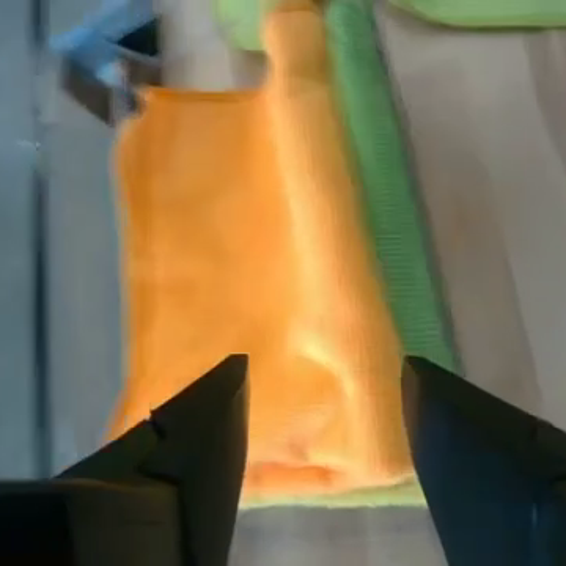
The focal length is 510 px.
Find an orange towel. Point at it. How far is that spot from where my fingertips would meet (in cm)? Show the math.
Where the fingertips would meet: at (326, 376), depth ≈ 11.0 cm
Orange towel: at (252, 280), depth ≈ 23.6 cm
Forward = object depth - fingertip depth = 23.6 - 11.0 = 12.6 cm
Right of the fingertips ≈ -2.3 cm
Down from the fingertips ≈ -2.2 cm
Distance = sqrt(forward^2 + right^2 + down^2) = sqrt(12.6^2 + (-2.3)^2 + (-2.2)^2) = 13.0 cm
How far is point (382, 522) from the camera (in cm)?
23.4
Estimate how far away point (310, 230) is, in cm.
18.2
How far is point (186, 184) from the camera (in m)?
0.259
